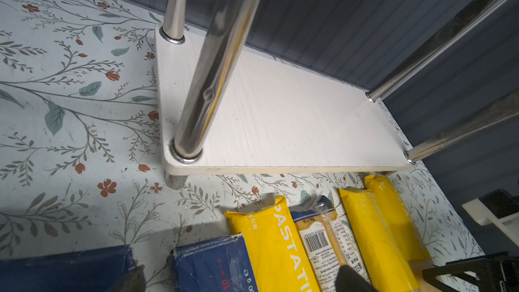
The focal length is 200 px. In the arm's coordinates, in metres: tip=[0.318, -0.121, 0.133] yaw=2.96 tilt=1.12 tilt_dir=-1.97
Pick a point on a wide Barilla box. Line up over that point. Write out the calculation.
Wide Barilla box: at (218, 289)
Going straight down, the gripper lands at: (195, 291)
Offset right in the picture ≈ 0.019 m
Offset up in the picture ≈ 0.002 m
Picture right, in the arm's axes = (cos(yaw), sin(yaw)) = (cos(2.96), sin(2.96)) = (-0.984, 0.181)
Picture up, in the arm's axes = (-sin(yaw), cos(yaw)) = (-0.181, -0.984)
Move = offset right · picture right + offset up · picture up = 0.019 · (-0.984, 0.181) + 0.002 · (-0.181, -0.984) = (-0.019, 0.001) m
Target = tip + move = (0.318, -0.121) + (-0.019, 0.001) = (0.299, -0.120) m
Distance to move = √((-0.019)² + 0.001²) = 0.019 m
Lined up before the move (within 0.02 m)? 0.019 < 0.02, so yes
